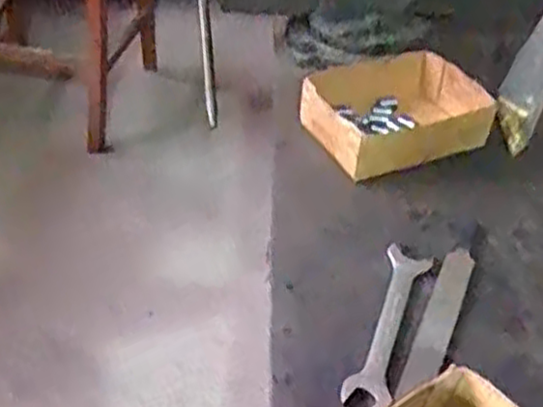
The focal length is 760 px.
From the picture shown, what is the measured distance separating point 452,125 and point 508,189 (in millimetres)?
84

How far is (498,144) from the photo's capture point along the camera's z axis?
0.797m

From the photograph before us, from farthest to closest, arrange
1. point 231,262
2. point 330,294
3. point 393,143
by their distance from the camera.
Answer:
point 231,262 > point 393,143 > point 330,294

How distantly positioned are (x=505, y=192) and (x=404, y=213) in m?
0.125

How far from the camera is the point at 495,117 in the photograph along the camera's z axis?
31.26 inches

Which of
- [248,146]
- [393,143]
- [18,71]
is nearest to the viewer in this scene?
[393,143]

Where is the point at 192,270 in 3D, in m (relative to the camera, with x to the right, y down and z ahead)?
(-0.166, 0.142, 1.591)

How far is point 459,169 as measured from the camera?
30.57 inches

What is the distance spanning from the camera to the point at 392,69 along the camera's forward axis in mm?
815

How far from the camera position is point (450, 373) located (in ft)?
1.597

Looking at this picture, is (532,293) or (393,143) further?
(393,143)

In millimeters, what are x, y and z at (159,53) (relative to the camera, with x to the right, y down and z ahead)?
(-350, -471, 2360)

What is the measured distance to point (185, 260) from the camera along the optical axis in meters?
1.610

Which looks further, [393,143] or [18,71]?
[18,71]

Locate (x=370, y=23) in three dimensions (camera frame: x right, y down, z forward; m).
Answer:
(0.115, -0.210, 0.891)

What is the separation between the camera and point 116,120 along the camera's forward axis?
7.207 ft

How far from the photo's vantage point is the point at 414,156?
0.751 metres

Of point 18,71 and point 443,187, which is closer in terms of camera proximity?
point 443,187

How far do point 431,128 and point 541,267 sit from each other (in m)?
0.170

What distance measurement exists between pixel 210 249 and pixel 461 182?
91.7cm

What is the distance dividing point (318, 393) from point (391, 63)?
409 millimetres

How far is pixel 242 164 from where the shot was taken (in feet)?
5.795

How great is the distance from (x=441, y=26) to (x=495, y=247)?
0.333 meters
